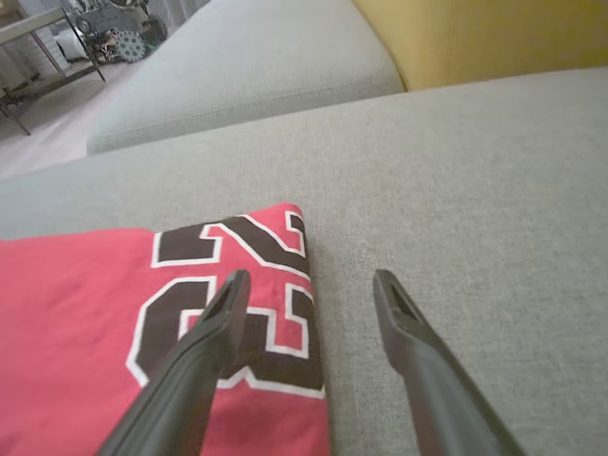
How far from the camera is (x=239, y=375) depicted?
0.330 feet

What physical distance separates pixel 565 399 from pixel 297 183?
0.612ft

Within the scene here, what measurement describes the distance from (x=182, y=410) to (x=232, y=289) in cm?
3.9

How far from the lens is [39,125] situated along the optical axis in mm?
1830

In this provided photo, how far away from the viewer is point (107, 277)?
0.434 feet

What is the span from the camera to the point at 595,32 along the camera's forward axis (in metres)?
0.38

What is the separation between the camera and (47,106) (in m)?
2.07

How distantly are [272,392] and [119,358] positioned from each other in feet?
0.19

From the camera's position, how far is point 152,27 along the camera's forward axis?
2647mm

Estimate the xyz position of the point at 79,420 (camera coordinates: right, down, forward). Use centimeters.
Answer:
(-7.2, 6.2, 9.3)

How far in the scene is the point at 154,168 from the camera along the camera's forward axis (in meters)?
0.30

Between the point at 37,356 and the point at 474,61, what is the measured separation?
51.9 centimetres

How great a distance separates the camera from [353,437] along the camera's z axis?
11.4 centimetres

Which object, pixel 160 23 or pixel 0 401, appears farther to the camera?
pixel 160 23

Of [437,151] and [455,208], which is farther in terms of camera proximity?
[437,151]

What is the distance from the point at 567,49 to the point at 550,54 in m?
0.02

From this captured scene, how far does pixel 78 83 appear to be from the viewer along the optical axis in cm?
235.2

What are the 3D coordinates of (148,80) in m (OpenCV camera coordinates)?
(-0.291, -0.277, 0.605)

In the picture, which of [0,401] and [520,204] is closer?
[0,401]

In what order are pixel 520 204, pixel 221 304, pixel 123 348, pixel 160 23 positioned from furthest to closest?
pixel 160 23 > pixel 520 204 > pixel 123 348 > pixel 221 304

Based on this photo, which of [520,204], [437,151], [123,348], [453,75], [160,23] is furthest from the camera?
[160,23]

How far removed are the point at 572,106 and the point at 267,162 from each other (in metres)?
0.26

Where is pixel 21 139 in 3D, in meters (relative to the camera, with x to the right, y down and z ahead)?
(-1.550, -0.487, 1.717)
